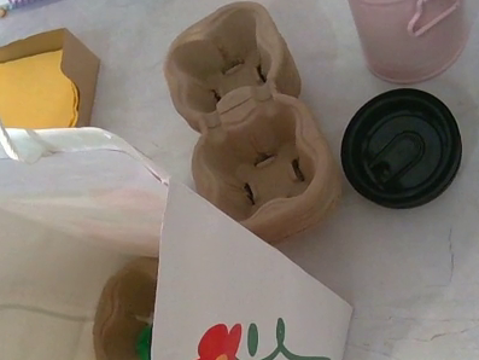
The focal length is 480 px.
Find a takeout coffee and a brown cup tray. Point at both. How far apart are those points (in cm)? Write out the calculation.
Takeout coffee: at (401, 149), depth: about 38.0 cm
Brown cup tray: at (247, 125), depth: about 38.1 cm
Gap across the image: about 12.4 cm
Depth gap = 38.1 - 38.0 = 0.1 cm
Distance = sqrt(gap across the image^2 + depth gap^2) = sqrt(12.4^2 + 0.1^2) = 12.4 cm
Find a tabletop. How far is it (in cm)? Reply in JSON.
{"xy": [471, 276], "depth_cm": 36.0}
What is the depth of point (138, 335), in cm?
43.7
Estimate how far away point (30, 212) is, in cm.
30.8
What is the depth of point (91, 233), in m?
0.360
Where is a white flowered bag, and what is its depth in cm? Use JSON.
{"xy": [36, 215], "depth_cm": 32.0}
